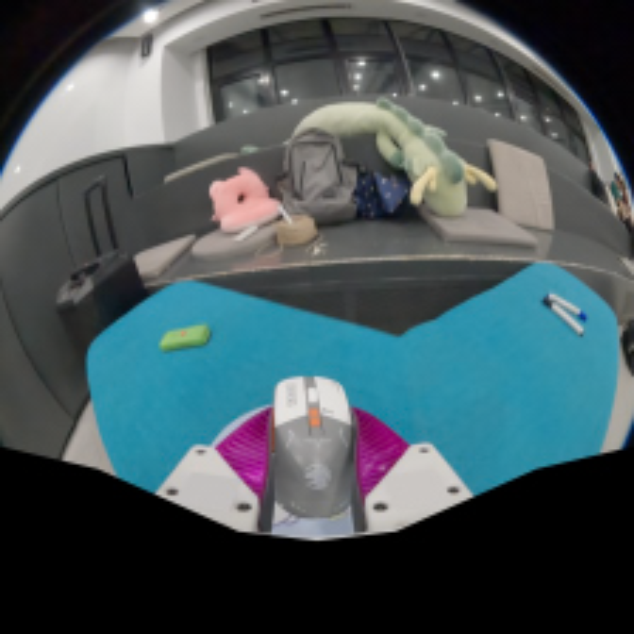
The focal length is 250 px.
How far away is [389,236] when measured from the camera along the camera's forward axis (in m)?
0.815

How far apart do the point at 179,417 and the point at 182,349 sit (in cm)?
16.9

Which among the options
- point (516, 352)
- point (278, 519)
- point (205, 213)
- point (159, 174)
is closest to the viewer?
point (278, 519)

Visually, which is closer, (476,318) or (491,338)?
(491,338)

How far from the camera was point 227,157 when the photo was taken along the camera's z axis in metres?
1.048

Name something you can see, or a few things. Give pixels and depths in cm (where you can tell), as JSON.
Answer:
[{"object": "grey mouse", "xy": [309, 454]}, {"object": "teal worktop", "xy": [425, 369], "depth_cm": 32.0}]

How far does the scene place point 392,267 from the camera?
0.669 metres

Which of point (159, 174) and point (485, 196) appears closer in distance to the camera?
point (485, 196)

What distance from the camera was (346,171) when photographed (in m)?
0.917

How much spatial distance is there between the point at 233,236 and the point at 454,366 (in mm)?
928

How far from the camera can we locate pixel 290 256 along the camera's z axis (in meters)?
0.775

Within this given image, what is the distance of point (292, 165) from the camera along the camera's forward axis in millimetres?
889

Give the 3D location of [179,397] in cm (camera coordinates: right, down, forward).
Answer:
(-21.4, 12.7, 32.8)

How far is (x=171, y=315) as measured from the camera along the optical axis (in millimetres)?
551

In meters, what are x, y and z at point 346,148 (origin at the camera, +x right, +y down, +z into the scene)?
(0.136, -0.774, 0.949)

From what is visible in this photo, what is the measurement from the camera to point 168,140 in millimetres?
1337

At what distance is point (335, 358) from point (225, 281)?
0.519 meters

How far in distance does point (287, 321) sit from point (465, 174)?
85.5cm
